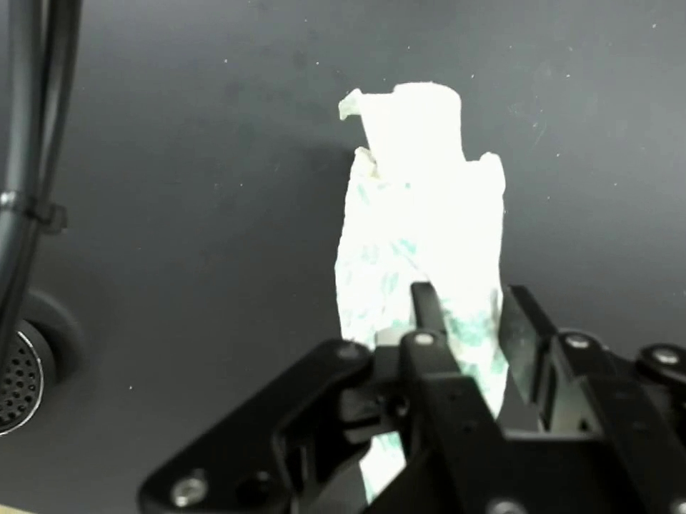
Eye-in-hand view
**Question:** I need to know which is nearer the camera, the surface at <489, 412> or the surface at <500, 56>.
1. the surface at <500, 56> 2. the surface at <489, 412>
**Answer:** 2. the surface at <489, 412>

**Question:** Would the surface at <447, 292> be more than 400 mm from the camera in this shot?
1. No 2. Yes
**Answer:** 1. No

**Question:** closer one? the surface at <151, 489> / the surface at <611, 357>
1. the surface at <151, 489> 2. the surface at <611, 357>
**Answer:** 1. the surface at <151, 489>

**Question:** From this vantage point, how far off is the surface at <276, 469>?
1. 47 mm 2. 26 mm 3. 87 mm 4. 159 mm
**Answer:** 3. 87 mm

